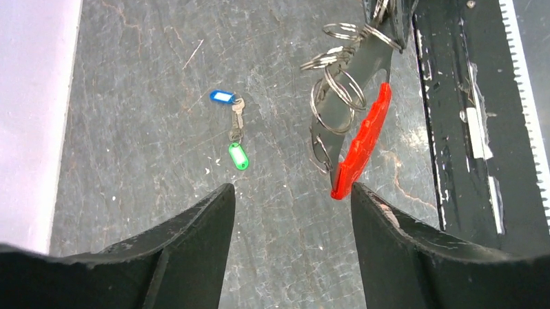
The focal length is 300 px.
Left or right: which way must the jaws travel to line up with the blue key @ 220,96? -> Left
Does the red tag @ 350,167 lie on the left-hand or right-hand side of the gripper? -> Right
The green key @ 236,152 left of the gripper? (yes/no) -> Yes
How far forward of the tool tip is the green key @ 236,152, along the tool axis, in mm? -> About 233 mm
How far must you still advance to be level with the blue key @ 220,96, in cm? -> About 32.7 cm
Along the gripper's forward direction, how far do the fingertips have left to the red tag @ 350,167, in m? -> About 0.019 m
